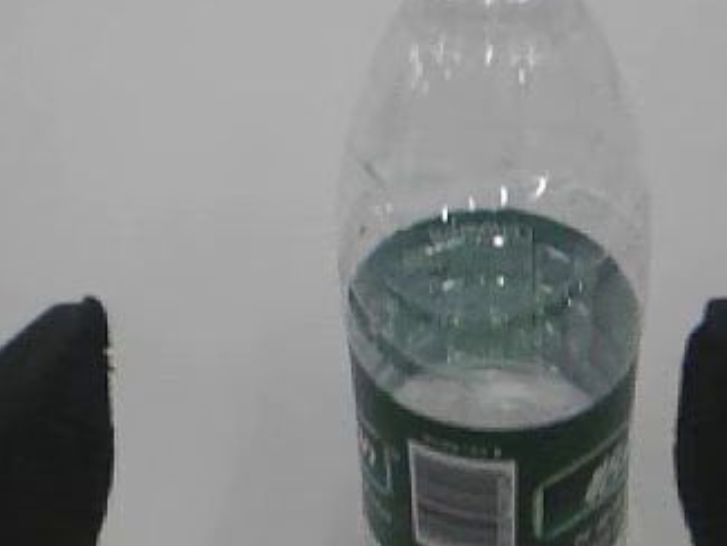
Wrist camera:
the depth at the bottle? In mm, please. 199
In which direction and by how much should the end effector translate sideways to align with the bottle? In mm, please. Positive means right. 31
